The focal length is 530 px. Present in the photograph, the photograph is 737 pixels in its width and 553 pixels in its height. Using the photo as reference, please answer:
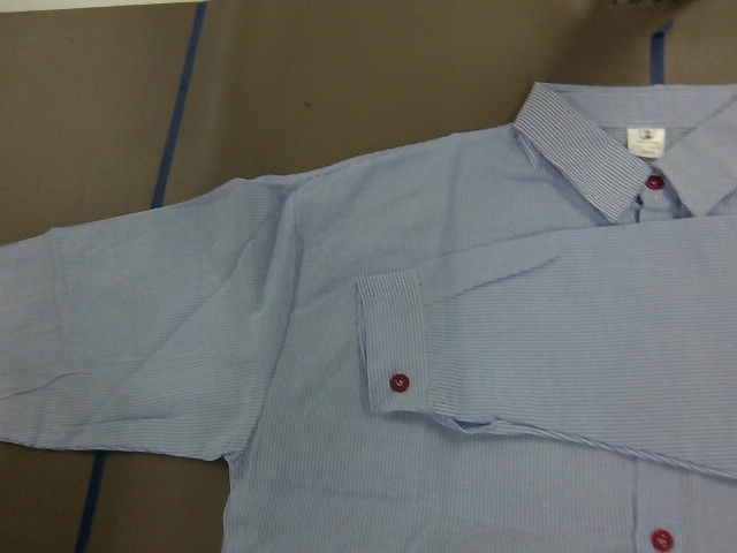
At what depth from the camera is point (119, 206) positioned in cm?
46.1

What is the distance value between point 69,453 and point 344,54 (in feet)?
1.293

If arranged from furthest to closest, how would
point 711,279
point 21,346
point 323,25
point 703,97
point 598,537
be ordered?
1. point 323,25
2. point 21,346
3. point 703,97
4. point 711,279
5. point 598,537

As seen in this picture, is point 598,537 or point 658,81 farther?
point 658,81

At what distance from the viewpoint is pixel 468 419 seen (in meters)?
0.354

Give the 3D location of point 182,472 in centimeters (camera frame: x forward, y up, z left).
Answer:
(38.7, -14.4, 13.6)

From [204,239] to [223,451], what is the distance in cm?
16.8

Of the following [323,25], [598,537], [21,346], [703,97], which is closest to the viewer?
[598,537]

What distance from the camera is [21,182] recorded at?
48.6cm

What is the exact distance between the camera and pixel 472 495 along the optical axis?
1.119 ft

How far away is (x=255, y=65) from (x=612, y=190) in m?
0.321

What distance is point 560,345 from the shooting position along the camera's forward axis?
361 mm

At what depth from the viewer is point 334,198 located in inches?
16.74

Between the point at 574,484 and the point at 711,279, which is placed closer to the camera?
the point at 574,484

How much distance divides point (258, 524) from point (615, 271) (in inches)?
11.87

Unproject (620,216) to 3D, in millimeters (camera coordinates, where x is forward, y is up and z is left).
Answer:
(382, 42, -180)

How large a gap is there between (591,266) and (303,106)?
0.881ft

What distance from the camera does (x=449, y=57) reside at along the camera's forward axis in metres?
0.448

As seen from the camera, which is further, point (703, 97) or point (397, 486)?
point (703, 97)

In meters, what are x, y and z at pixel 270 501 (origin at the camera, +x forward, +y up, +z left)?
(0.366, -0.156, 0.069)

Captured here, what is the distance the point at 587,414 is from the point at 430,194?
0.192 metres

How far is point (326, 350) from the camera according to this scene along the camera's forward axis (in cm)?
39.1

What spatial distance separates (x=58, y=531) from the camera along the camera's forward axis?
39.0cm
